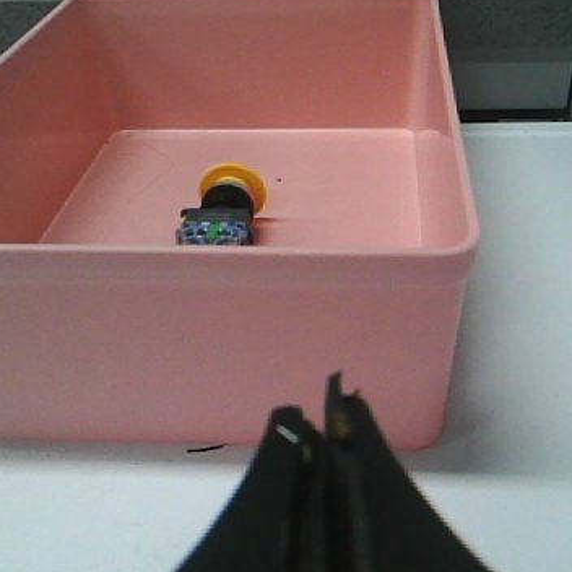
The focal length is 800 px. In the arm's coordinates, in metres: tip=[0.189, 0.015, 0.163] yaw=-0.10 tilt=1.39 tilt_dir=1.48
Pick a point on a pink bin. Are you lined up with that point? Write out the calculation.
Pink bin: pixel (142, 322)
Going straight down, the gripper lands: below the image
Gap right in the image ~ -0.067 m
Gap up in the image ~ 0.144 m
Image right, in the arm's axes = (cos(yaw), sin(yaw)) = (cos(-0.10), sin(-0.10)) = (0.995, -0.100)
Image up, in the arm's axes = (-sin(yaw), cos(yaw)) = (0.100, 0.995)
Move = gap right * image right + gap up * image up = -0.067 * (0.995, -0.100) + 0.144 * (0.100, 0.995) = (-0.052, 0.150) m
Goal = tip + move = (0.189, 0.015) + (-0.052, 0.150) = (0.137, 0.165) m
Distance to move = sqrt((-0.052)**2 + 0.150**2) = 0.159 m
Lined up (within 0.02 m)? 0.159 >= 0.02, so no
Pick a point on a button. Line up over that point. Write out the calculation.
Button: pixel (221, 207)
Going straight down, the gripper lands: below the image
Gap right in the image ~ -0.057 m
Gap up in the image ~ 0.291 m
Image right, in the arm's axes = (cos(yaw), sin(yaw)) = (cos(-0.10), sin(-0.10)) = (0.995, -0.100)
Image up, in the arm's axes = (-sin(yaw), cos(yaw)) = (0.100, 0.995)
Move = gap right * image right + gap up * image up = -0.057 * (0.995, -0.100) + 0.291 * (0.100, 0.995) = (-0.028, 0.295) m
Goal = tip + move = (0.189, 0.015) + (-0.028, 0.295) = (0.161, 0.310) m
Distance to move = sqrt((-0.028)**2 + 0.295**2) = 0.296 m
Lined up before the move (within 0.02 m)? 0.296 >= 0.02, so no
